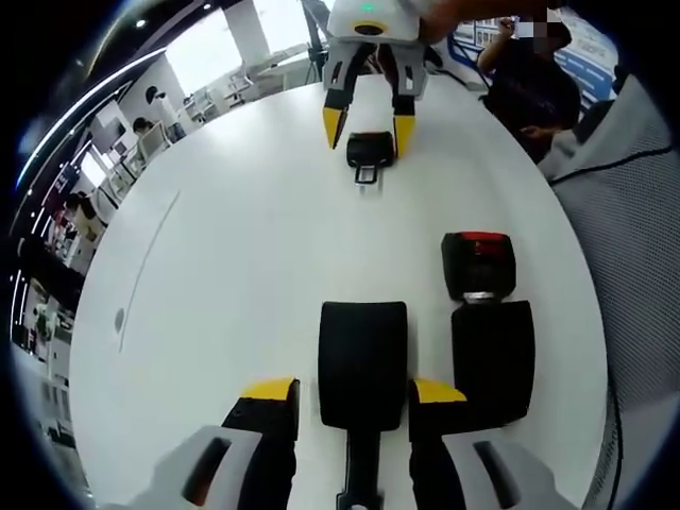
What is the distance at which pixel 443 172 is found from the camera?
0.682 ft

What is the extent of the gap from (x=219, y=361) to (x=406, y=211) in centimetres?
20.6

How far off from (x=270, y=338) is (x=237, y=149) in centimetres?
33.9

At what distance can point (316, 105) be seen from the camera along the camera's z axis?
34.7 centimetres

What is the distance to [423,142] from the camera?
0.777ft

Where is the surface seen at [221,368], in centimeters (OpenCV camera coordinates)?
(-10.7, 7.8, 15.0)

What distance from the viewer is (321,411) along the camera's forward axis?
111 millimetres

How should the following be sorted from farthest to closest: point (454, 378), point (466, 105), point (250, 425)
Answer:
point (466, 105) → point (454, 378) → point (250, 425)

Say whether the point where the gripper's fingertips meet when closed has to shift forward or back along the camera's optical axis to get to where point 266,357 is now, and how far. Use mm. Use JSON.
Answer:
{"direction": "forward", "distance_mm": 35}

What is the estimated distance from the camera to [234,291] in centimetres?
18.1

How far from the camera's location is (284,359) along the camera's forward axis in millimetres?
148

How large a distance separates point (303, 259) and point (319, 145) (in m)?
0.179

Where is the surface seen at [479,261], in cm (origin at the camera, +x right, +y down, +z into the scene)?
(8.2, -0.7, 12.9)

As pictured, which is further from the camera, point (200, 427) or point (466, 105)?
point (466, 105)

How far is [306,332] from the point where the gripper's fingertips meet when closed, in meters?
0.056

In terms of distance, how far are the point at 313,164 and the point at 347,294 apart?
172 millimetres

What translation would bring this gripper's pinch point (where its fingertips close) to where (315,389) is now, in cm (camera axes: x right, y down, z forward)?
(-2.8, 2.0, 2.1)

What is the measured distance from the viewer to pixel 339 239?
18.7 cm

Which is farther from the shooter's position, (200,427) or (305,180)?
(305,180)

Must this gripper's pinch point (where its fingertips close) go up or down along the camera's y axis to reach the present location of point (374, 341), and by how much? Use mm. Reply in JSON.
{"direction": "up", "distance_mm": 21}

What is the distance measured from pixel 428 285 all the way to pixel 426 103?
1.132ft

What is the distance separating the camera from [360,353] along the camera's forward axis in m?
0.117

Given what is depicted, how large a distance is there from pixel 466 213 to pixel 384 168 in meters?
0.099

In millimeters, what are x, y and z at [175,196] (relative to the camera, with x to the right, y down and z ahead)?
(-317, -138, 296)

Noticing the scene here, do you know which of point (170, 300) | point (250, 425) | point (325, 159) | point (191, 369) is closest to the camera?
point (250, 425)

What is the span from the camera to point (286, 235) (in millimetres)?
199

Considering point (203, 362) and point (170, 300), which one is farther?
point (170, 300)
